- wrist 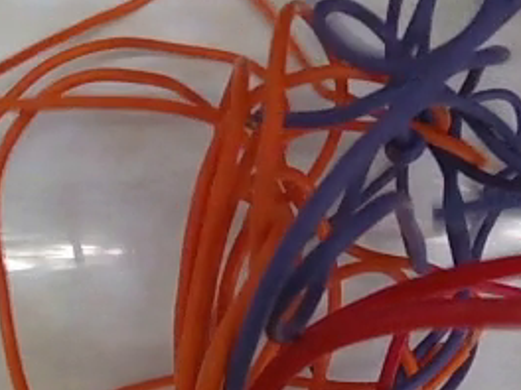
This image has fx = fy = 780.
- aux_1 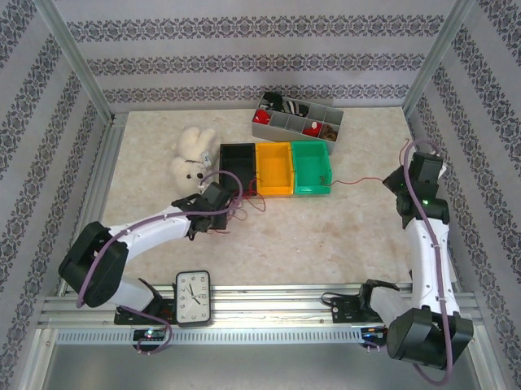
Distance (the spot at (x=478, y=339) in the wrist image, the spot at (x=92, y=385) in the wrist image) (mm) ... 68
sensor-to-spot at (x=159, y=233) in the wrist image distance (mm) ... 136
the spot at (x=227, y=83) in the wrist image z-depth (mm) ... 138
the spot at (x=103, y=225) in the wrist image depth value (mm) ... 135
